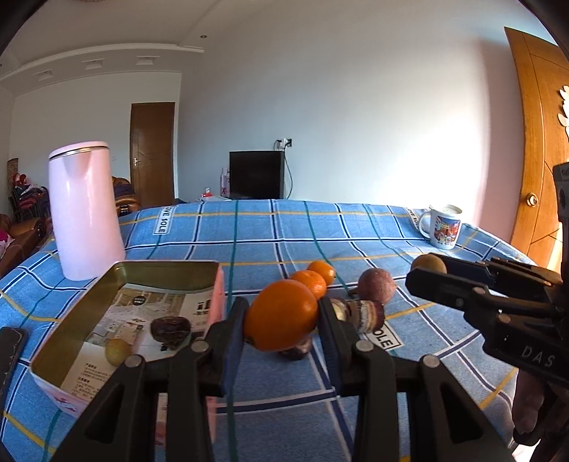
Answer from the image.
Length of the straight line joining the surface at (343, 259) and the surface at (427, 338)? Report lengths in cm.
20.7
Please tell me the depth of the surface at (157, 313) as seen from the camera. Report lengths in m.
0.217
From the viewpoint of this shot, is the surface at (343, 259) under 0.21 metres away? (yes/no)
No.
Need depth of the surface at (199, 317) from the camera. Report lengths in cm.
21.8
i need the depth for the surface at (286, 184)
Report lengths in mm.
1867
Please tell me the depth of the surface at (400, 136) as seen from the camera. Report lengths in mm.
1149
